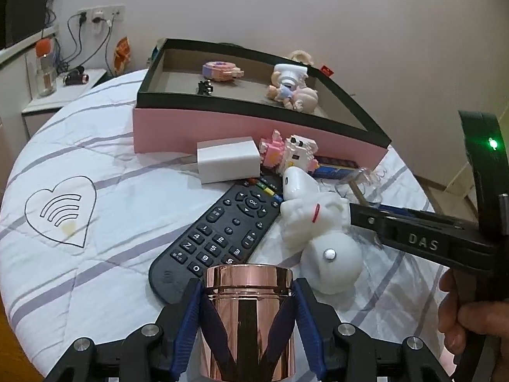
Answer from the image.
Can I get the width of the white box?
approximately 0.049 meters
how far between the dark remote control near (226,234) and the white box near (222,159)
approximately 0.062 meters
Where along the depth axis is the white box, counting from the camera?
approximately 0.180 meters
